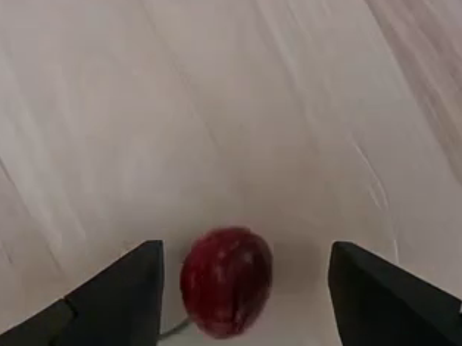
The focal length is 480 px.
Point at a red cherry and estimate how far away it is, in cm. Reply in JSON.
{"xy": [225, 283], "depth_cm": 9.5}
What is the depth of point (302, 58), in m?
0.112
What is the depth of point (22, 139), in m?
0.113
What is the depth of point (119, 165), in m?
0.113
